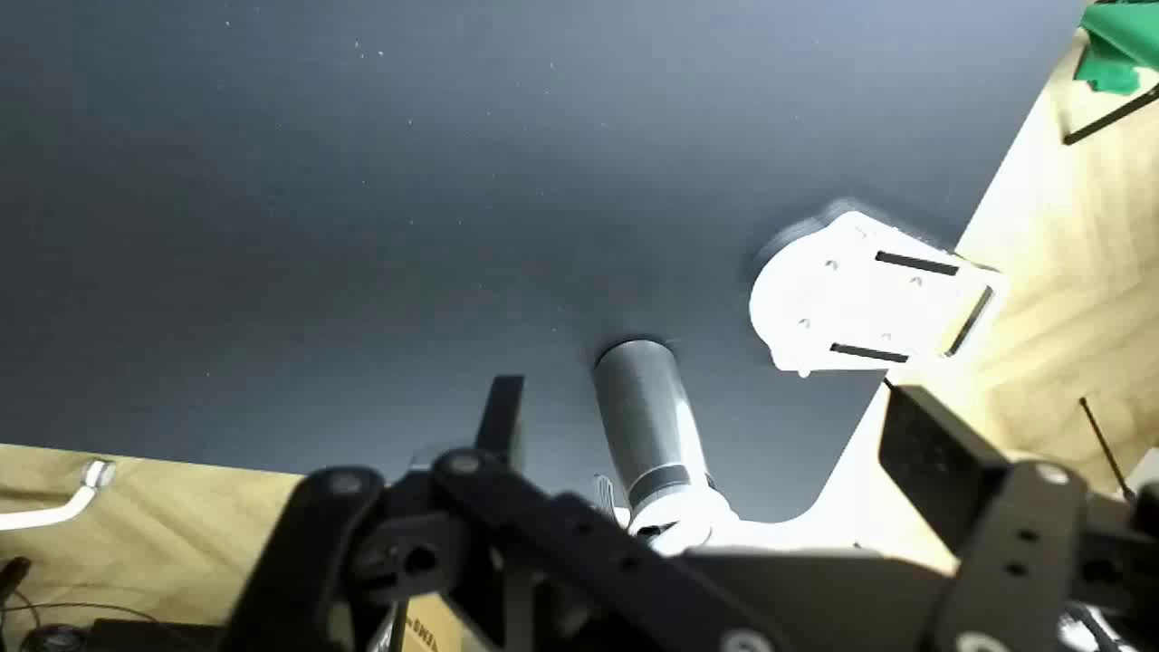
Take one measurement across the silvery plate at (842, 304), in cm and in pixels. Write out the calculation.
Physical span ≈ 16.8 cm
Opposite edges: (836, 369), (906, 230)
Span in pixels = √((906 - 836)² + (369 - 230)²) = 156 px
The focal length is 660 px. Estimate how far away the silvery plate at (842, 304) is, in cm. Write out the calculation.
Distance from the camera = focal length · physical span / span in pixels = 660 · 16.8 / 156 = 71.1 cm
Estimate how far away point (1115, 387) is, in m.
1.859
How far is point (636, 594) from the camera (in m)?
0.078
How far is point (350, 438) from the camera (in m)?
0.760
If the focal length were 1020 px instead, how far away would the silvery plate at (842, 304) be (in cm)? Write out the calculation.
Distance from the camera = focal length · physical span / span in pixels = 1020 · 16.8 / 156 = 109.8 cm
